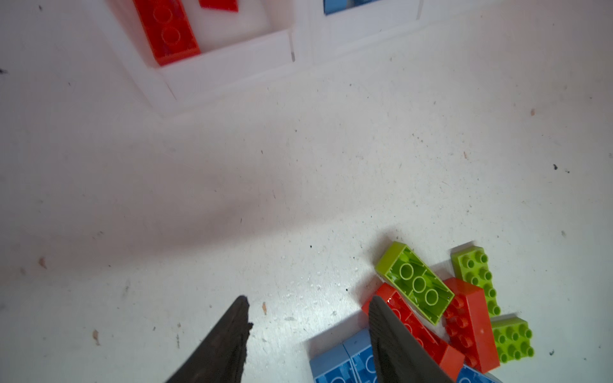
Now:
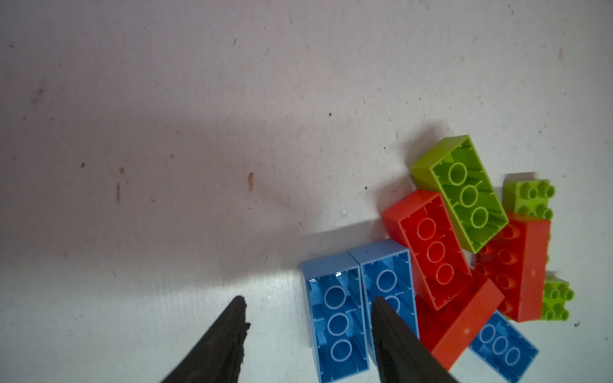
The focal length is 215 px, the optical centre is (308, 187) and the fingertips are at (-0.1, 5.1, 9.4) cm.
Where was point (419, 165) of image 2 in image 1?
[380, 266]
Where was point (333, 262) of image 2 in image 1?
[332, 357]
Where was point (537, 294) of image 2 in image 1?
[490, 346]
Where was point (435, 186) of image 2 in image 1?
[392, 284]
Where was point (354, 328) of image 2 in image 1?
out of view
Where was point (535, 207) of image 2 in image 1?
[477, 271]
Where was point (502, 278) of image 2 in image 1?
[462, 338]
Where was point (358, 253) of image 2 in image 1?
[349, 345]
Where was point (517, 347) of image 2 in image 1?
out of view
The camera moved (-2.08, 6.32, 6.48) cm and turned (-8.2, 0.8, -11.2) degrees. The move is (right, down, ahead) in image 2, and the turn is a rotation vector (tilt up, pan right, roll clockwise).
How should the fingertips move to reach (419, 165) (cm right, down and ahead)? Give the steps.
Match in image 1: (380, 266)
Lens distortion: small, but non-square pixels can throw off triangulation
Estimated depth ≈ 13.6 cm
Right of the camera = (x - centre x) · depth / focal length = (419 - 308) · 13.6 / 215 = 7.0 cm
Down from the camera = (y - centre y) · depth / focal length = (165 - 187) · 13.6 / 215 = -1.4 cm
From the fingertips = (right, down, depth) - fingertips = (7.0, -1.4, 13.6) - (-0.1, 5.1, 9.4) = (7.1, -6.5, 4.2) cm
Between the fingers? no
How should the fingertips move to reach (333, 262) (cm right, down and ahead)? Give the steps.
Match in image 1: (332, 357)
Lens distortion: small, but non-square pixels can throw off triangulation
Estimated depth ≈ 13.0 cm
Right of the camera ≈ 1.5 cm
Down from the camera ≈ 4.2 cm
From the fingertips = (right, down, depth) - fingertips = (1.5, 4.2, 13.0) - (-0.1, 5.1, 9.4) = (1.6, -0.9, 3.6) cm
Between the fingers? no
